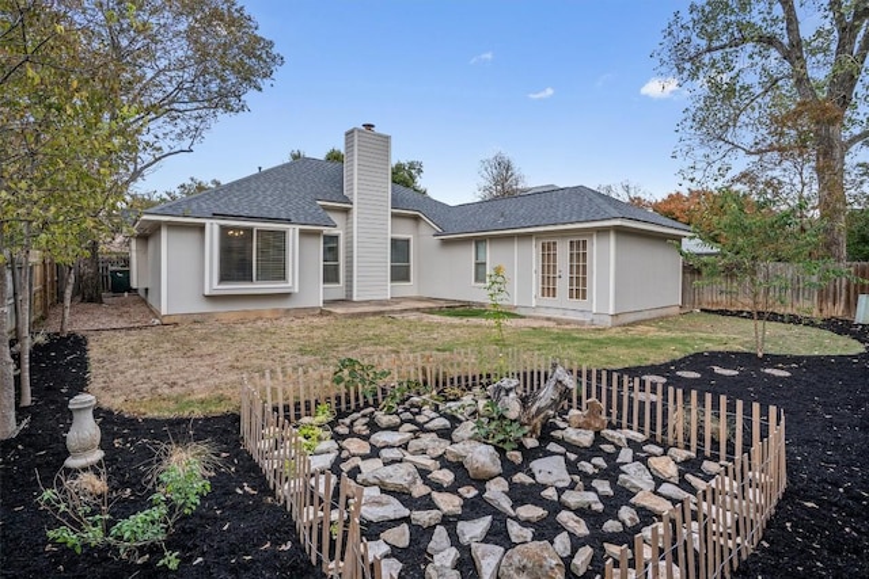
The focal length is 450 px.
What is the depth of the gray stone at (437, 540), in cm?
245.5
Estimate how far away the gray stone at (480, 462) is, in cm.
322.3
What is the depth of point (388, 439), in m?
3.834
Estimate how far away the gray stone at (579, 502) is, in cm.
284.4
